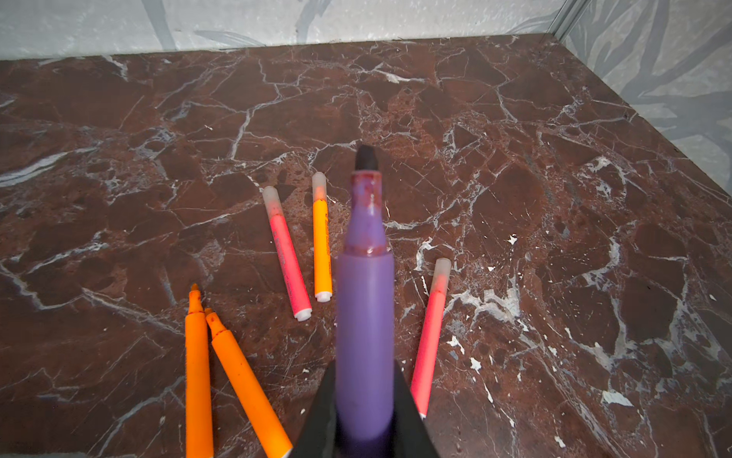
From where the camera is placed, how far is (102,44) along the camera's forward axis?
1.196ft

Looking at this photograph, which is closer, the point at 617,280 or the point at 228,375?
the point at 228,375

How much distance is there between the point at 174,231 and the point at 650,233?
56.1 centimetres

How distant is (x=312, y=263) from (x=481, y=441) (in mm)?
197

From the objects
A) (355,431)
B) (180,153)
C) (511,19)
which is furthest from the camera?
(511,19)

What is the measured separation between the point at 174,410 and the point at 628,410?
0.378m

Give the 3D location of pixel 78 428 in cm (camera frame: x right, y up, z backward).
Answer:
(-19.7, -12.7, -17.8)

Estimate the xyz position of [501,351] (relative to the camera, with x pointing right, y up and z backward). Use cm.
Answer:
(12.6, -10.6, -24.2)

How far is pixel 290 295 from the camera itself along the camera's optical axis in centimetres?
22.7

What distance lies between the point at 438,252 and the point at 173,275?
25.5 cm

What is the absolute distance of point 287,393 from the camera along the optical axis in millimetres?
204

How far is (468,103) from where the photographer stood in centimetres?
41.4

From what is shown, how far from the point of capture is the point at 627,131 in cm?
44.0

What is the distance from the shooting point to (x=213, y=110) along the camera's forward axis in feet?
1.087

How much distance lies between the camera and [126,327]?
209mm

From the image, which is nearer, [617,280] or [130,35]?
[617,280]

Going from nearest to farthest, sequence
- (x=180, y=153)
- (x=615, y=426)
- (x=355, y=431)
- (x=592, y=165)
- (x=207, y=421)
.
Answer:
(x=355, y=431) < (x=207, y=421) < (x=615, y=426) < (x=180, y=153) < (x=592, y=165)

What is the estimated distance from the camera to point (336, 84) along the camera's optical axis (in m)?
0.390

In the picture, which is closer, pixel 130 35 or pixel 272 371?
pixel 272 371

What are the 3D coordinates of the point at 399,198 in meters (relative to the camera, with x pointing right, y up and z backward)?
(0.039, 0.034, -0.307)

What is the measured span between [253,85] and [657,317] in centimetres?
55.5

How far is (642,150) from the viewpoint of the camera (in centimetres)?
42.0

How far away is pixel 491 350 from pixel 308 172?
0.257 meters
